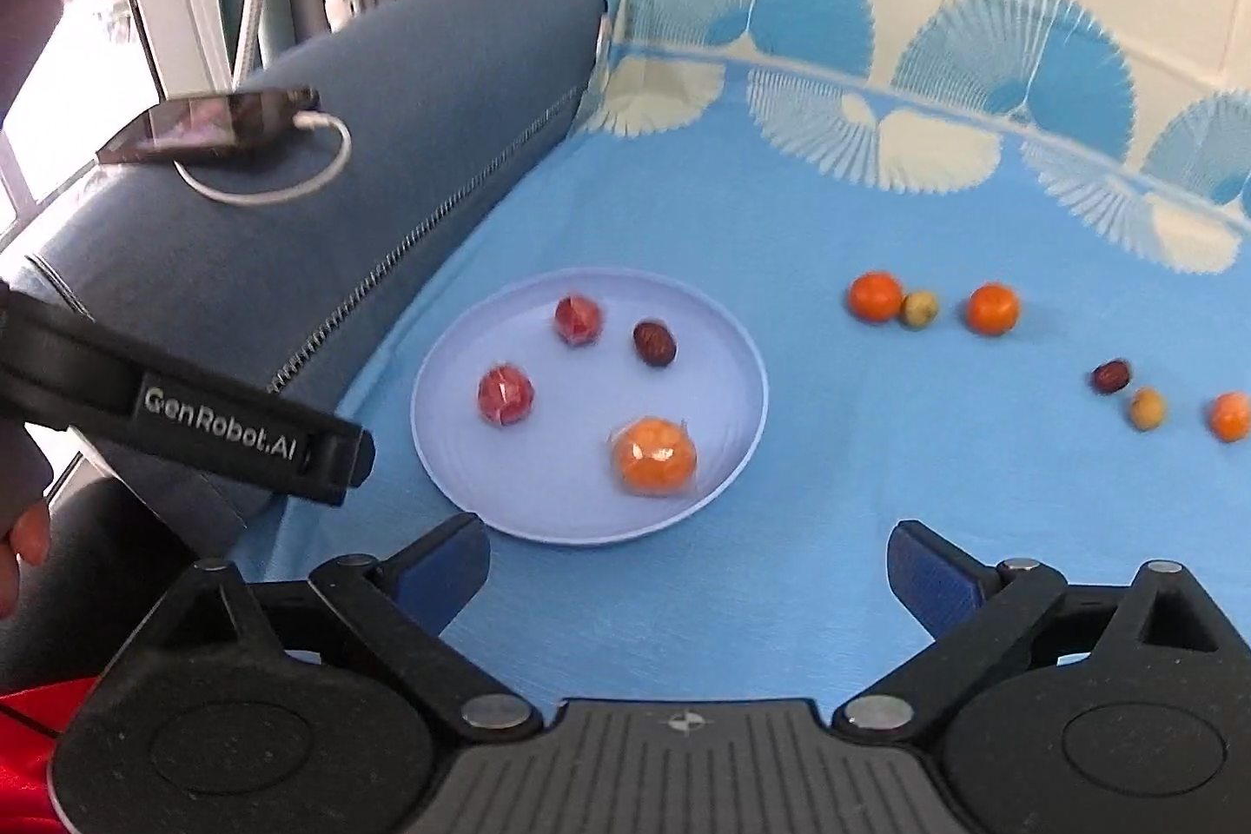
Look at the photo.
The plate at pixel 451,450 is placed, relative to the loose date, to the left in this shot.
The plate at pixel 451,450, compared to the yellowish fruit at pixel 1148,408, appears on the left side in the image.
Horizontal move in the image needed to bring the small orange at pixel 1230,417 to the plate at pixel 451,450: left.
